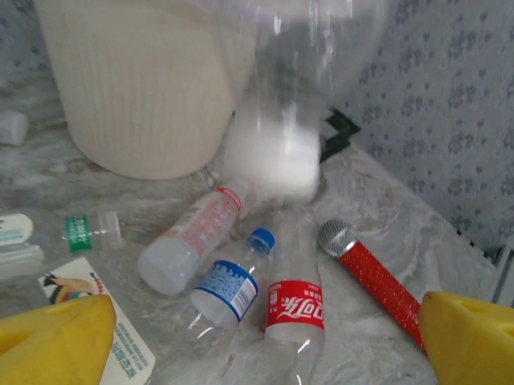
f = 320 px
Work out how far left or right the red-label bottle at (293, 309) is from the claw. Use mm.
right 29 millimetres
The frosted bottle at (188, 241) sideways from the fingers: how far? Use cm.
left 7.7 centimetres
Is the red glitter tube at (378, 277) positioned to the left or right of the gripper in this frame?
right
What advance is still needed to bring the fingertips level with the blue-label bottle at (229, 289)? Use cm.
approximately 16.6 centimetres
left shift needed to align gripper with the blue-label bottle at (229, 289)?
yep
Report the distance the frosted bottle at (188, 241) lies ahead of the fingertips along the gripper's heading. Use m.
approximately 0.200 metres
